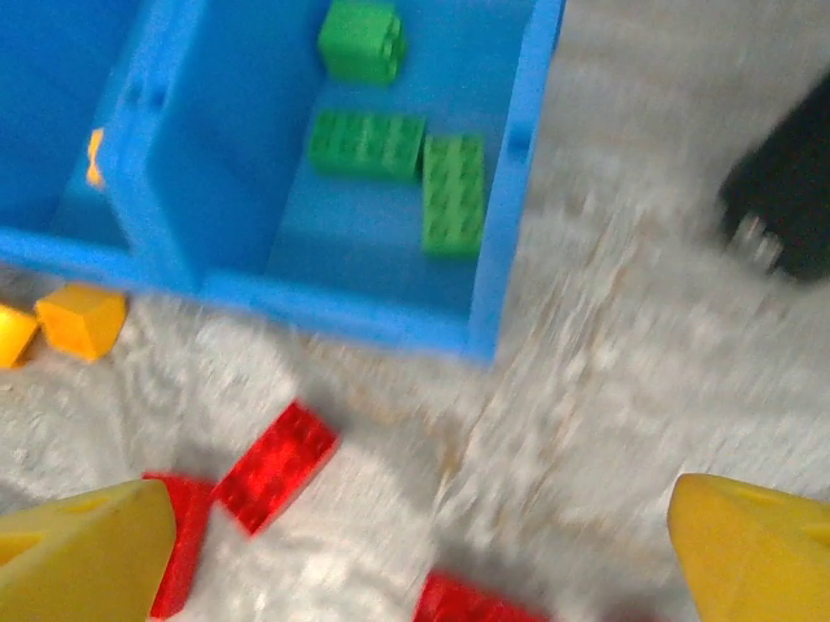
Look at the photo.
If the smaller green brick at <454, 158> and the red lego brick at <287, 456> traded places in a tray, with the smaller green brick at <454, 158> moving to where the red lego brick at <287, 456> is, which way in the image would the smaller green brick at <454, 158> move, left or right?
left
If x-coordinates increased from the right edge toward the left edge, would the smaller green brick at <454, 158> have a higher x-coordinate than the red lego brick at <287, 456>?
no
